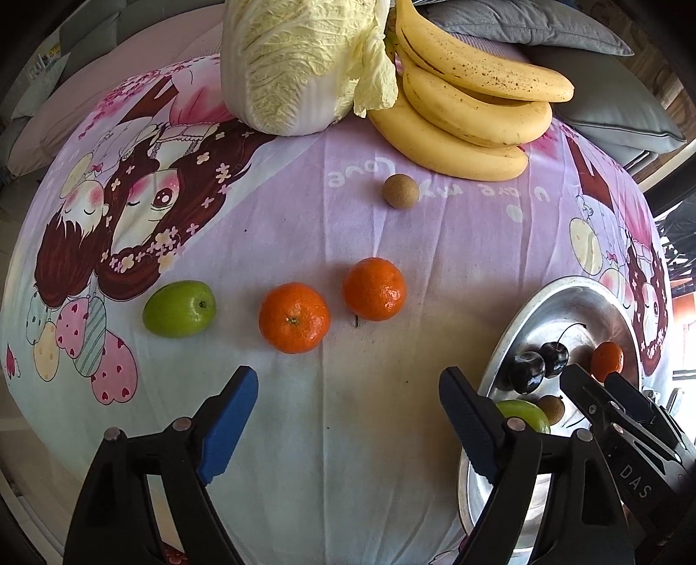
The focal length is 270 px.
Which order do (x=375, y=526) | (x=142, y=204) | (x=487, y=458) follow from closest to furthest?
(x=487, y=458)
(x=375, y=526)
(x=142, y=204)

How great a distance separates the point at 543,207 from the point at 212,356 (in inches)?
11.92

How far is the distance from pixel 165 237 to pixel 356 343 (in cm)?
16.8

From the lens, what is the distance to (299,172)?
7.22 inches

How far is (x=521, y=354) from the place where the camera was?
156 mm

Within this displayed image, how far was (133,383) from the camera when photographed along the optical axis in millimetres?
146

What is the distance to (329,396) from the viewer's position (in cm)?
15.5

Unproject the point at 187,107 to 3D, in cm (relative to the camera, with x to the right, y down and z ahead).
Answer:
(-17.9, -21.5, 20.1)

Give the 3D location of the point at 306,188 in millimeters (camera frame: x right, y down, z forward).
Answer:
(-29, -80, 180)

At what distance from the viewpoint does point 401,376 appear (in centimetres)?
15.9

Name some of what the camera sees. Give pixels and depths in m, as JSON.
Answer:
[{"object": "oval green fruit", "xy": [179, 307], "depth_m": 0.137}, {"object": "cartoon-printed pink cloth", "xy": [283, 217], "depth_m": 0.175}]

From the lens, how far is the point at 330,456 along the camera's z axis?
0.14 m

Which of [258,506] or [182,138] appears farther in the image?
[182,138]

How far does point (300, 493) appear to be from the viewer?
0.14m

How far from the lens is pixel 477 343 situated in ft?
0.54

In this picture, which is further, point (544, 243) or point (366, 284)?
point (544, 243)

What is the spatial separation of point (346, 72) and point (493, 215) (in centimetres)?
15.3

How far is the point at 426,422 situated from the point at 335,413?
0.06m
